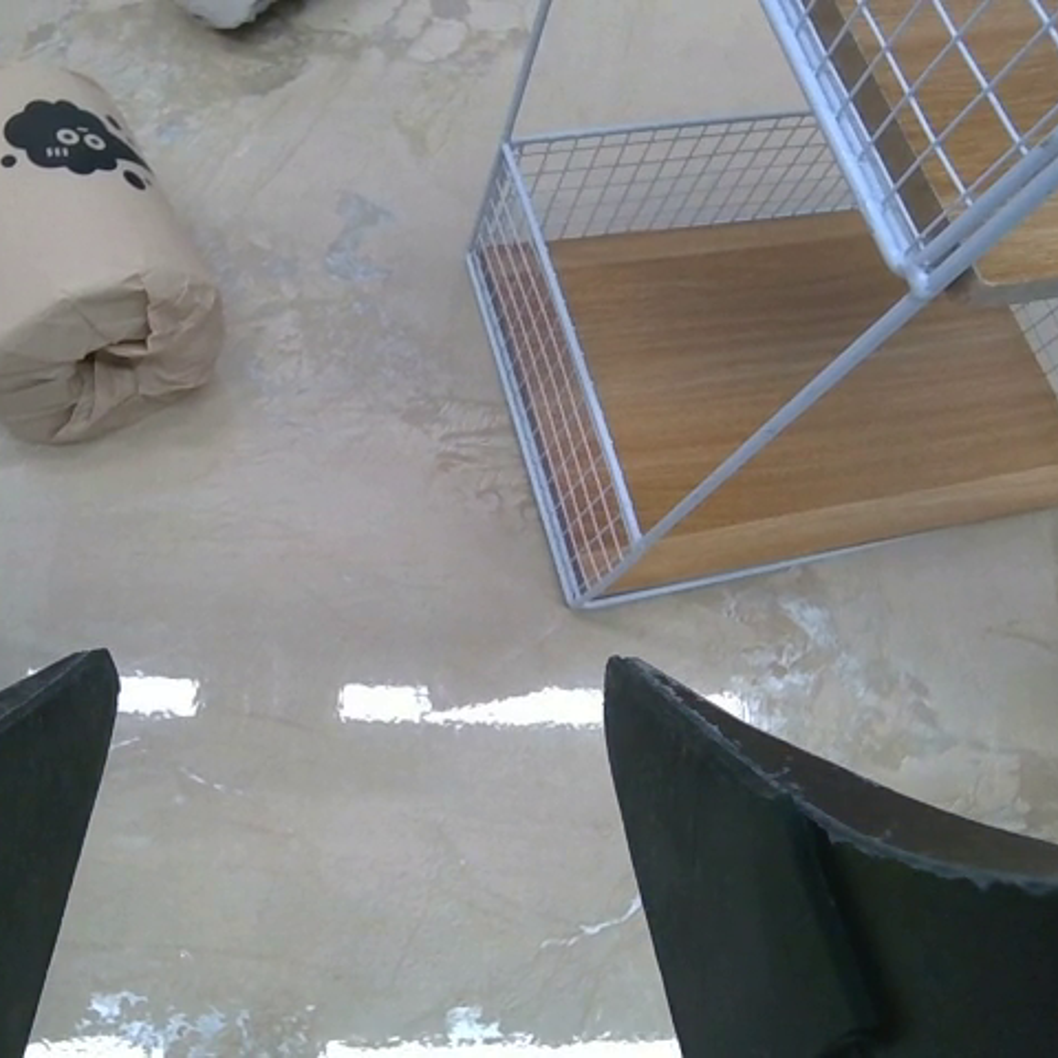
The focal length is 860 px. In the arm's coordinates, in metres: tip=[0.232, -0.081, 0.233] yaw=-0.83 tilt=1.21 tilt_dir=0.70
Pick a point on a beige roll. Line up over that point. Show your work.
Beige roll: at (65, 276)
Where the gripper would land: (323, 788)
Gap right in the picture ≈ -0.101 m
Gap up in the picture ≈ 0.168 m
Picture right, in the arm's axes = (cos(yaw), sin(yaw)) = (cos(-0.83), sin(-0.83)) = (0.675, -0.738)
Picture up, in the arm's axes = (-sin(yaw), cos(yaw)) = (0.738, 0.675)
Move = gap right * picture right + gap up * picture up = -0.101 * (0.675, -0.738) + 0.168 * (0.738, 0.675) = (0.056, 0.188) m
New position = tip + move = (0.232, -0.081) + (0.056, 0.188) = (0.288, 0.107) m
Distance to move = sqrt(0.056^2 + 0.188^2) = 0.196 m
Already lined up (within 0.02 m)? 0.196 >= 0.02, so no
